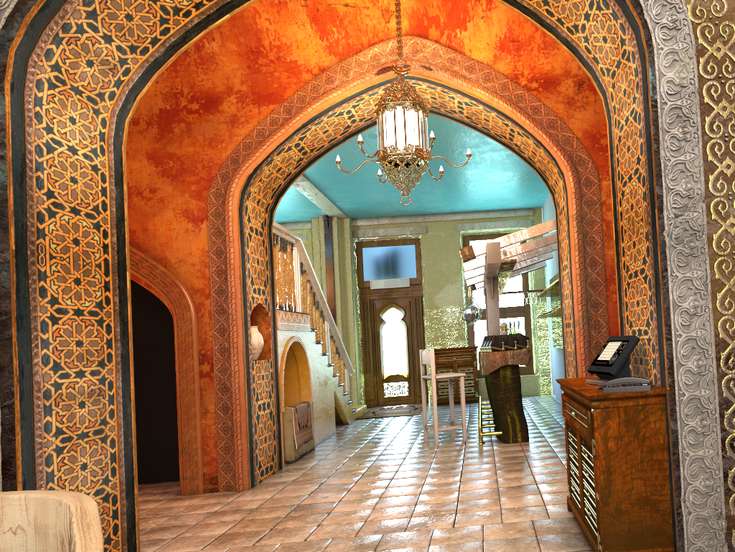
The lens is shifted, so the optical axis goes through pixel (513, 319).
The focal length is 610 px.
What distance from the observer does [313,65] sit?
6587mm

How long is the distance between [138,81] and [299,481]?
13.7 feet

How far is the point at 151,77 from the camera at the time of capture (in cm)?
448

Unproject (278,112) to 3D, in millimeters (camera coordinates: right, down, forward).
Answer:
(-2587, -2229, 6581)

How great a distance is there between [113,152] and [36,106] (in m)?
0.75

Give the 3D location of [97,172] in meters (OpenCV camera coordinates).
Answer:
(-2.84, -0.99, 4.13)

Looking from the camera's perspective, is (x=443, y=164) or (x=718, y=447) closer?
(x=718, y=447)

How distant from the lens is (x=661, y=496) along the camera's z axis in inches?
140

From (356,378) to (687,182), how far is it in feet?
38.0

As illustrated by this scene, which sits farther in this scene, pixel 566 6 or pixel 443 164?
pixel 443 164

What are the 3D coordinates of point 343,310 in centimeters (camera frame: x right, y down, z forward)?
(-390, -20, 1390)

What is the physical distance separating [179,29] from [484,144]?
556 centimetres

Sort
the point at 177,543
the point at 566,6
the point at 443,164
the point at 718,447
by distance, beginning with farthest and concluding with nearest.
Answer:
the point at 443,164, the point at 177,543, the point at 566,6, the point at 718,447

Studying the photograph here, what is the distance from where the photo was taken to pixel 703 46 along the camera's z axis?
11.8ft

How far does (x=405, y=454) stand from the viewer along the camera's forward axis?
25.8ft

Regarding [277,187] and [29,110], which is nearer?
[29,110]

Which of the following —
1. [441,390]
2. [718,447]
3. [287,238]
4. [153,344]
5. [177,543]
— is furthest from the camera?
[441,390]

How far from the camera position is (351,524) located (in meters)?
4.90

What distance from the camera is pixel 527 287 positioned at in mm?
14649

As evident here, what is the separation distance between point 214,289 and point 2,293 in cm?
320

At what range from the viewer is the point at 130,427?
437 cm

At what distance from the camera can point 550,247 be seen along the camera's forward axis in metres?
10.4

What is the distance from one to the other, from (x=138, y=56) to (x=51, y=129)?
88 cm
